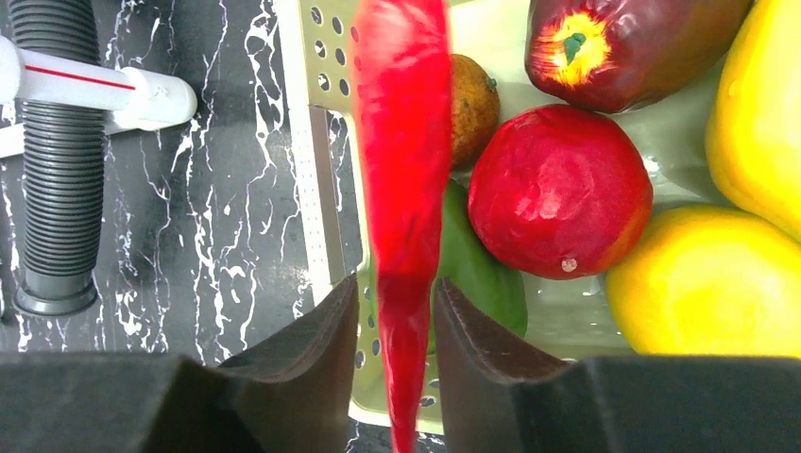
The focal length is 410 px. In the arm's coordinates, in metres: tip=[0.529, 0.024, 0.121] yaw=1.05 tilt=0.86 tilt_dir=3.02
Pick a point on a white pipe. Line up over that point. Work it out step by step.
White pipe: at (94, 89)
Spot straight below the gripper: (396, 283)
Error right in the image ≈ -0.206 m
Error up in the image ≈ 0.095 m
Image right, in the arm's axes = (cos(yaw), sin(yaw)) = (cos(1.05), sin(1.05)) = (0.498, 0.867)
Image up, in the arm's axes = (-sin(yaw), cos(yaw)) = (-0.867, 0.498)
Move = error right × image right + error up × image up = -0.206 × (0.498, 0.867) + 0.095 × (-0.867, 0.498) = (-0.185, -0.131) m
Target = tip + move = (0.529, 0.024) + (-0.185, -0.131) = (0.344, -0.107) m
Distance to move = √((-0.185)² + (-0.131)²) = 0.227 m
Already lined up (within 0.02 m)? 0.227 ≥ 0.02, so no
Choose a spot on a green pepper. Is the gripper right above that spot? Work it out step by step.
Green pepper: at (483, 273)
Spot straight below the gripper: (396, 283)
Error right in the image ≈ 0.023 m
Error up in the image ≈ -0.003 m
Image right, in the arm's axes = (cos(yaw), sin(yaw)) = (cos(1.05), sin(1.05)) = (0.498, 0.867)
Image up, in the arm's axes = (-sin(yaw), cos(yaw)) = (-0.867, 0.498)
Move = error right × image right + error up × image up = 0.023 × (0.498, 0.867) + (-0.003) × (-0.867, 0.498) = (0.014, 0.018) m
Target = tip + move = (0.529, 0.024) + (0.014, 0.018) = (0.543, 0.042) m
Distance to move = √(0.014² + 0.018²) = 0.023 m
Lined up (within 0.02 m)? 0.023 ≥ 0.02, so no
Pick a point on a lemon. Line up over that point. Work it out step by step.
Lemon: at (709, 283)
Spot straight below the gripper: (396, 283)
Error right in the image ≈ 0.106 m
Error up in the image ≈ -0.002 m
Image right, in the arm's axes = (cos(yaw), sin(yaw)) = (cos(1.05), sin(1.05)) = (0.498, 0.867)
Image up, in the arm's axes = (-sin(yaw), cos(yaw)) = (-0.867, 0.498)
Move = error right × image right + error up × image up = 0.106 × (0.498, 0.867) + (-0.002) × (-0.867, 0.498) = (0.055, 0.091) m
Target = tip + move = (0.529, 0.024) + (0.055, 0.091) = (0.584, 0.115) m
Distance to move = √(0.055² + 0.091²) = 0.106 m
Already lined up (within 0.02 m)? 0.106 ≥ 0.02, so no
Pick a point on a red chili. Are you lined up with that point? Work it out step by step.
Red chili: at (402, 141)
Spot straight below the gripper: (396, 283)
Error right in the image ≈ 0.009 m
Error up in the image ≈ 0.048 m
Image right, in the arm's axes = (cos(yaw), sin(yaw)) = (cos(1.05), sin(1.05)) = (0.498, 0.867)
Image up, in the arm's axes = (-sin(yaw), cos(yaw)) = (-0.867, 0.498)
Move = error right × image right + error up × image up = 0.009 × (0.498, 0.867) + 0.048 × (-0.867, 0.498) = (-0.037, 0.032) m
Target = tip + move = (0.529, 0.024) + (-0.037, 0.032) = (0.492, 0.056) m
Distance to move = √((-0.037)² + 0.032²) = 0.049 m
Lined up (within 0.02 m)? 0.049 ≥ 0.02, so no
